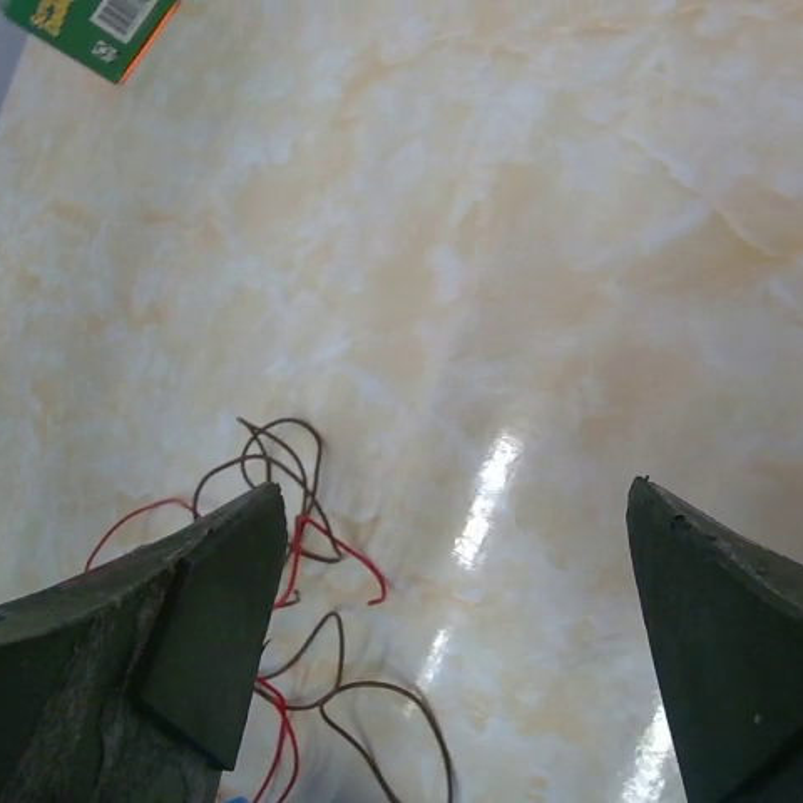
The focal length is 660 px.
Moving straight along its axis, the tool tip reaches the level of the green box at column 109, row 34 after 34.0 centimetres.
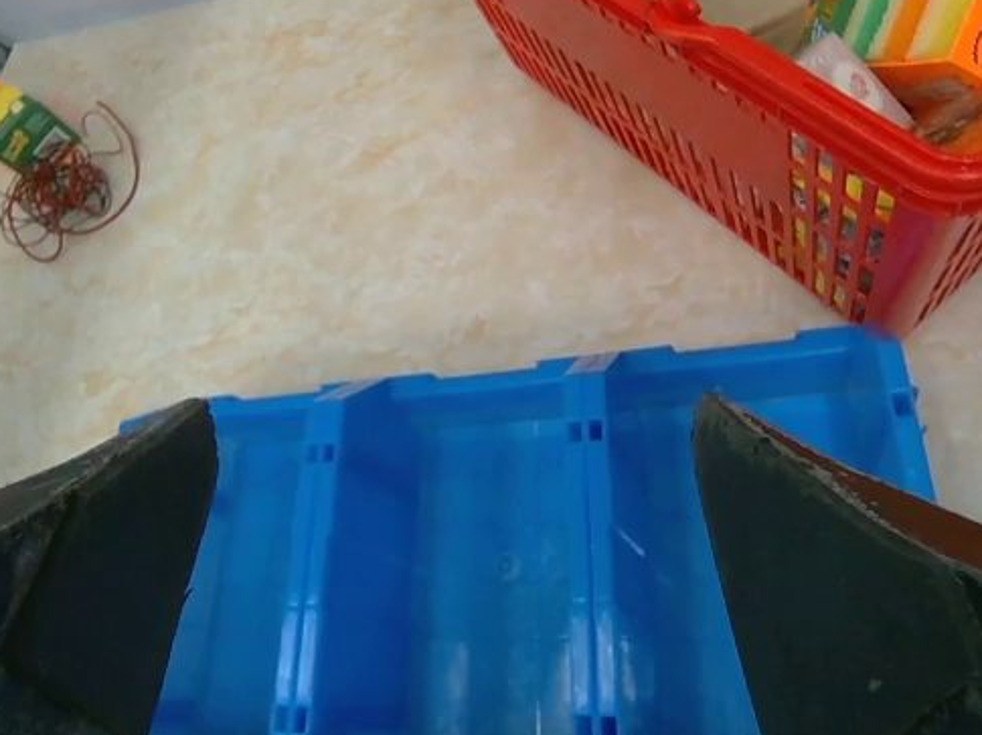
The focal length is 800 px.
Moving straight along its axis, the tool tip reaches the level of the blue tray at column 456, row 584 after 10.5 centimetres.
